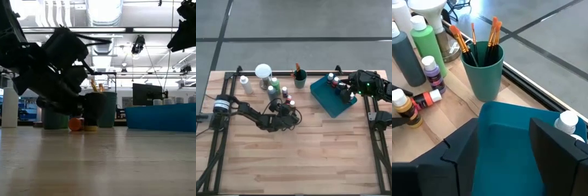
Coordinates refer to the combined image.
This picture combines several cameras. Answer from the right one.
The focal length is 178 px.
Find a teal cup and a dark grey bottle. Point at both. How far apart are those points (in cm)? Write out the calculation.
Teal cup: pixel (483, 71), depth ≈ 32.7 cm
Dark grey bottle: pixel (402, 54), depth ≈ 39.6 cm
Offset in the image plane ≈ 19.0 cm
Depth offset = 39.6 − 32.7 = 6.9 cm
Straight-line distance = √(offset in the image plane² + depth offset²) = √(19.0² + 6.9²) = 20.2 cm
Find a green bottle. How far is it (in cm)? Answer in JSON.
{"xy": [429, 46], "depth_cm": 40.2}
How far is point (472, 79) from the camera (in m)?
0.361
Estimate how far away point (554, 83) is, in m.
1.558
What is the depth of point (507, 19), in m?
2.283
